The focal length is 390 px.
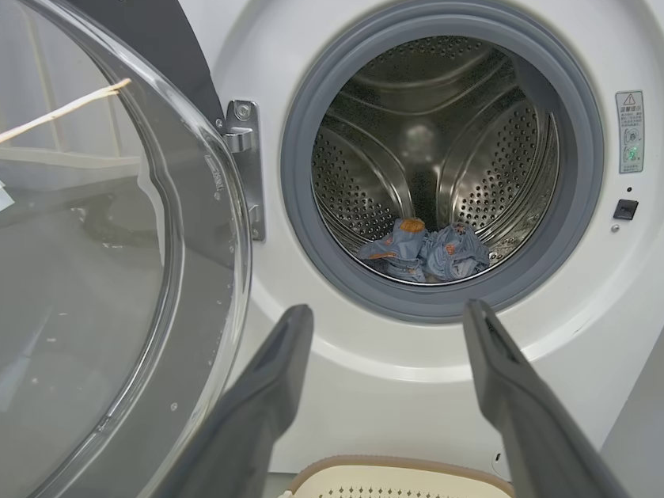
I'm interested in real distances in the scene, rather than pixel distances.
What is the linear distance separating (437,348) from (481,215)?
34.7 centimetres

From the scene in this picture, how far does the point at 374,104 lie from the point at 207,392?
1.668ft

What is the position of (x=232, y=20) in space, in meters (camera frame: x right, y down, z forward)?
(-0.079, -0.183, 0.320)

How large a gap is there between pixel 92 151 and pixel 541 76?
36.6cm

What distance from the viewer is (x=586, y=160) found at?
342 mm

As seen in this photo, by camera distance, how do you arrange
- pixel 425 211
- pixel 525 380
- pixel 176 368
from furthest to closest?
pixel 425 211, pixel 176 368, pixel 525 380

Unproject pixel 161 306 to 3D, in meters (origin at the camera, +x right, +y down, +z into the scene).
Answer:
(-0.121, 0.042, 0.304)

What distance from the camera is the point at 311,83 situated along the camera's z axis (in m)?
0.347

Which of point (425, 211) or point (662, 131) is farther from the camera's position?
point (425, 211)

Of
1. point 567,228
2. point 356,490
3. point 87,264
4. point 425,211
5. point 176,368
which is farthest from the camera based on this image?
point 425,211

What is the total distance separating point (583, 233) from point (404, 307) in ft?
0.709

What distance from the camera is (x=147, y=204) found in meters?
0.266

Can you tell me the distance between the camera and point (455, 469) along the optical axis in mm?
438

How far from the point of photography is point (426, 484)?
1.467 ft

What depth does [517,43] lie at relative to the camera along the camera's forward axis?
307 mm

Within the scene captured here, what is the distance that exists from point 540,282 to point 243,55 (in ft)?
1.228

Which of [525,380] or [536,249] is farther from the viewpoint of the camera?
[536,249]

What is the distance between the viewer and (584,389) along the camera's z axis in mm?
441

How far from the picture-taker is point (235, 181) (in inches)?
8.89

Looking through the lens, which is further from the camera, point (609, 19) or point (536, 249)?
point (536, 249)

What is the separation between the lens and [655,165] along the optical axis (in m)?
0.333

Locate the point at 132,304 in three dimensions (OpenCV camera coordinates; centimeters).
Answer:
(-13.2, 3.7, 28.4)

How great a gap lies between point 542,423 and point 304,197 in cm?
35.2
